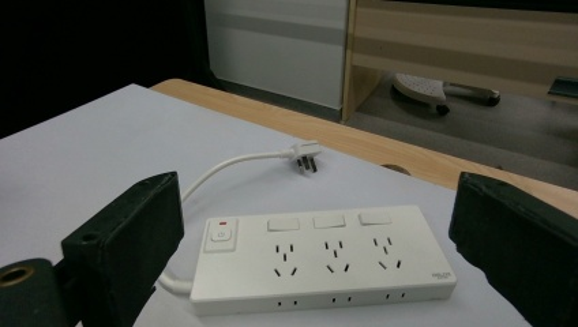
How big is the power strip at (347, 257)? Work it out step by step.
True size: about 20.9 cm
Endpoints: (197, 267), (441, 251)
Apparent size = sqrt((441 - 197)^2 + (267 - 251)^2) = 245 px
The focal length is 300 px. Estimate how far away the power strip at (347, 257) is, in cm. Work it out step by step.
Depth = focal length * true size / apparent size = 300 * 20.9 / 245 = 25.6 cm
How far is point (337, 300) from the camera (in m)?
0.238
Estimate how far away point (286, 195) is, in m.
0.350
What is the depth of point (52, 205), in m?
0.352
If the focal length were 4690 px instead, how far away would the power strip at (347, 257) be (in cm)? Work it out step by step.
Depth = focal length * true size / apparent size = 4690 * 20.9 / 245 = 400.1 cm
